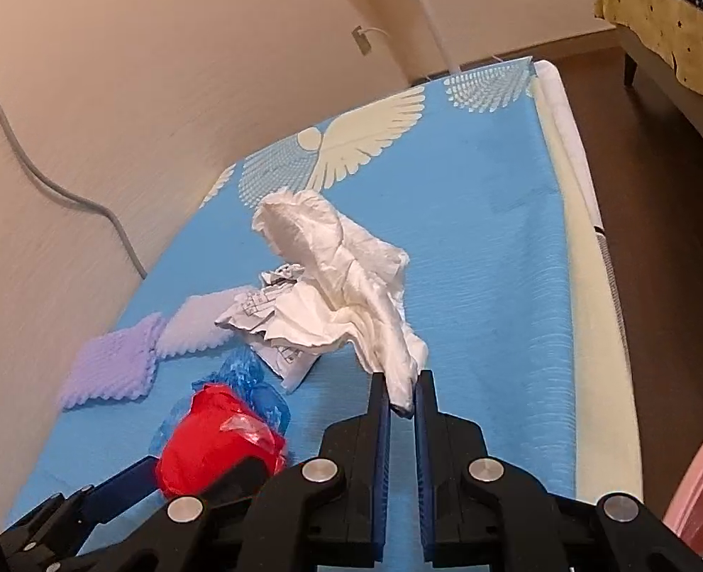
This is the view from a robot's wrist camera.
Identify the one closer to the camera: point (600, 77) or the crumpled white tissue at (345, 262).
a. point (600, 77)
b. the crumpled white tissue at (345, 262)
b. the crumpled white tissue at (345, 262)
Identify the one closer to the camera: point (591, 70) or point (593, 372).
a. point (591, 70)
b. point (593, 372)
b. point (593, 372)
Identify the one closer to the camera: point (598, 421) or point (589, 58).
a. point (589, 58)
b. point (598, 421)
b. point (598, 421)
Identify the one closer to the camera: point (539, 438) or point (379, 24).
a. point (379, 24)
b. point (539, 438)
b. point (539, 438)
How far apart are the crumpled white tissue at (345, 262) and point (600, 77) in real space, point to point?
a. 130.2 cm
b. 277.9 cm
a. 130.2 cm
